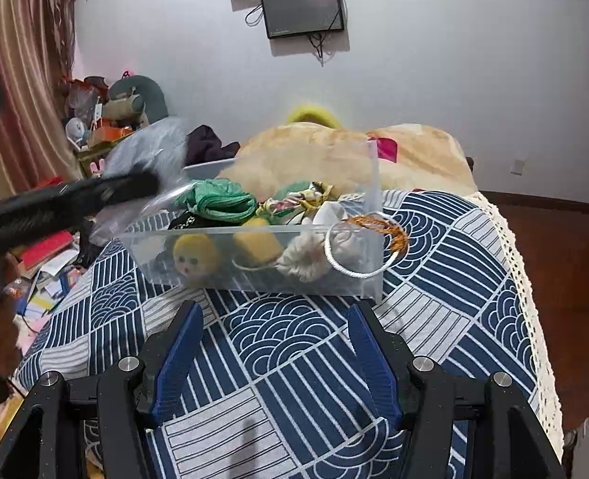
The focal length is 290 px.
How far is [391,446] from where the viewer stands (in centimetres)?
13.0

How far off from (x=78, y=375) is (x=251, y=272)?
20.6 cm

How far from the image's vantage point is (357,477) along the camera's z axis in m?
0.119

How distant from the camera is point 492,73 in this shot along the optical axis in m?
1.073

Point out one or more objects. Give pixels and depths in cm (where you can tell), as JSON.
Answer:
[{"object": "green cloth", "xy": [219, 200], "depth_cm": 25.0}, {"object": "clear box", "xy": [263, 264]}, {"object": "blue-and-white patterned cover", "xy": [291, 395], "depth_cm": 17.1}, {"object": "bag", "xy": [151, 151], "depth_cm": 16.5}]

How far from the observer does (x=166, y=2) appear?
1.163 m

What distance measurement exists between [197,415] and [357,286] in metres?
0.153

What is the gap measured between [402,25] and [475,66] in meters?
0.432

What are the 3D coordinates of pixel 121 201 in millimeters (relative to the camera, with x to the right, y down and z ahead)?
(-98, -22, 143)

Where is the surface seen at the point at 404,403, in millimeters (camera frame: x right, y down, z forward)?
(31, 45, 66)

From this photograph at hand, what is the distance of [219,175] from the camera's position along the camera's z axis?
1.179 ft

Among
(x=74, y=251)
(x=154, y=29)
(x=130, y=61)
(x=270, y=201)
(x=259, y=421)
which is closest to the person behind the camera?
(x=259, y=421)

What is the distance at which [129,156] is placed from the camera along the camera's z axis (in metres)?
0.161

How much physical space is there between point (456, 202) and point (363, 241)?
167 millimetres

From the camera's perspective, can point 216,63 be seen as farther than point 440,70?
Yes

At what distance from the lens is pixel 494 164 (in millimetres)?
1365

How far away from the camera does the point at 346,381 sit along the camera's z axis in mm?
173

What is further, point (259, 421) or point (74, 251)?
point (74, 251)
